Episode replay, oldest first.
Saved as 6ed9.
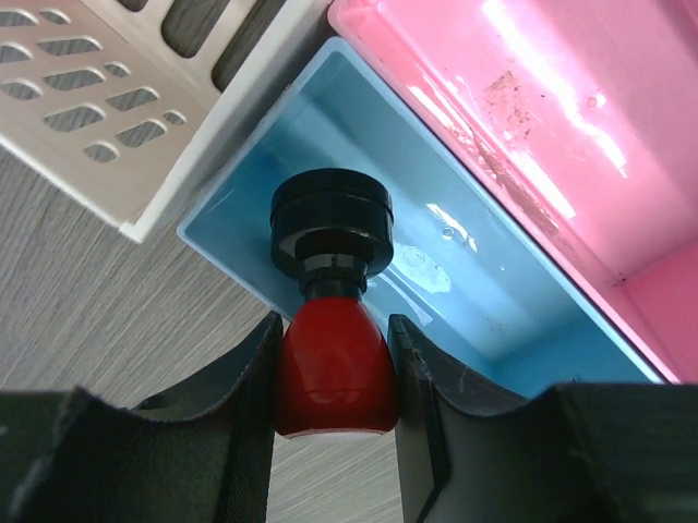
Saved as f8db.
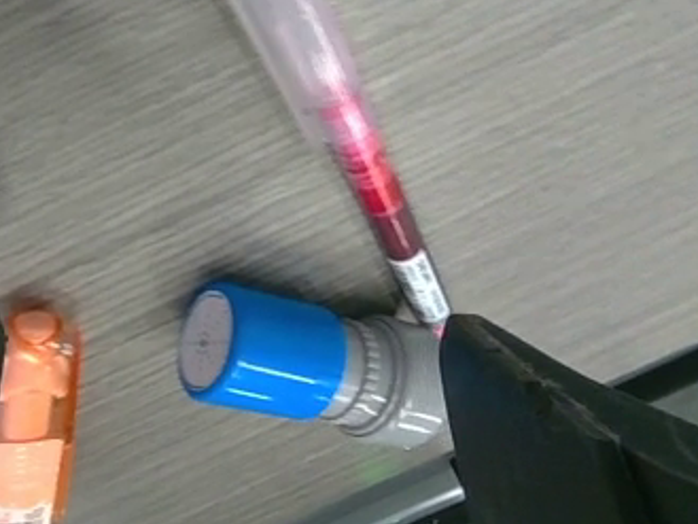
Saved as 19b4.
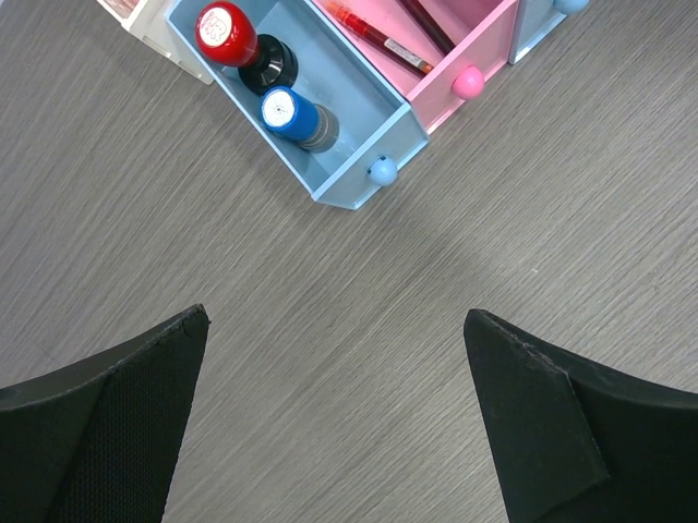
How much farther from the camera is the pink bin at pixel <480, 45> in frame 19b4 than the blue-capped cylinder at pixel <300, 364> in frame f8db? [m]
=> 0.046m
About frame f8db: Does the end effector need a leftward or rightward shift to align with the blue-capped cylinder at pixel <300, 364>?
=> Right
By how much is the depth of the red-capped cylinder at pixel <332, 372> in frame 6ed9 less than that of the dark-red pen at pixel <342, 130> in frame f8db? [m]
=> 0.058m
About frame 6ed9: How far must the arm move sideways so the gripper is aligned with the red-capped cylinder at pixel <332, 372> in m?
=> Left: 0.001m
